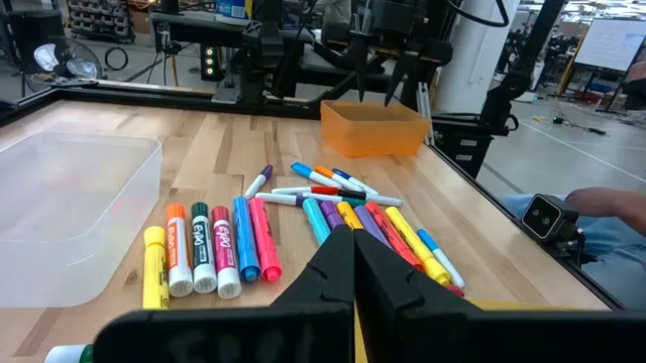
### From end to end, how long is the orange bin, in metres?
around 0.206 m

### the orange bin or the neon pink marker seen at (265, 246) nearer to camera
the neon pink marker

